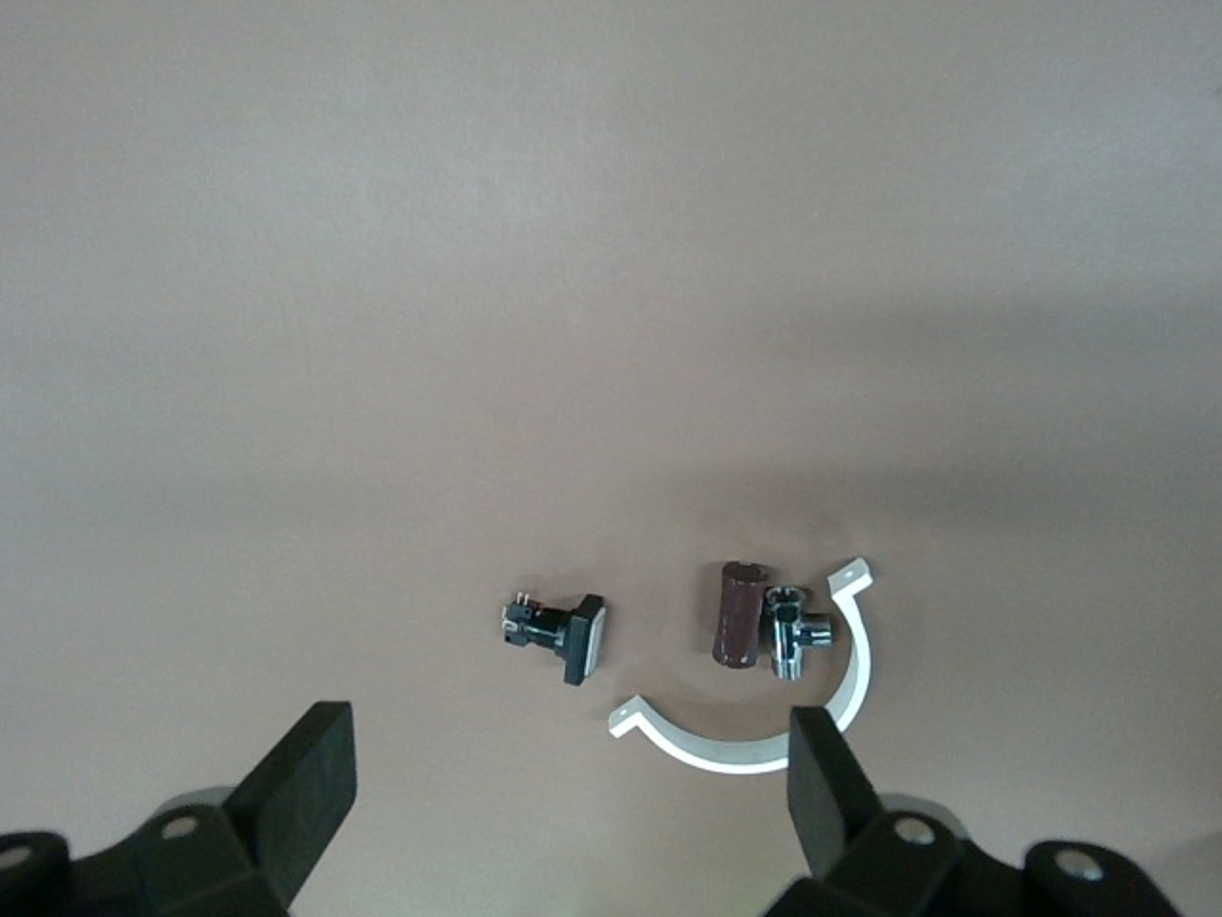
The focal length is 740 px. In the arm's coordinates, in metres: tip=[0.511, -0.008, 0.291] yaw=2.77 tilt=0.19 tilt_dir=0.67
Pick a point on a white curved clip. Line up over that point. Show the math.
White curved clip: pixel (760, 755)
Spot straight below the gripper: (647, 443)
Gap right in the picture ≈ 0.074 m
Gap up in the picture ≈ -0.213 m
Picture right, in the arm's axes = (cos(yaw), sin(yaw)) = (cos(2.77), sin(2.77)) = (-0.932, 0.363)
Picture up, in the arm's axes = (-sin(yaw), cos(yaw)) = (-0.363, -0.932)
Move = gap right × picture right + gap up × picture up = 0.074 × (-0.932, 0.363) + (-0.213) × (-0.363, -0.932) = (0.008, 0.225) m
Goal = tip + move = (0.511, -0.008) + (0.008, 0.225) = (0.519, 0.217) m
Distance to move = √(0.008² + 0.225²) = 0.225 m
Lined up before moving (within 0.02 m)? 0.225 ≥ 0.02, so no
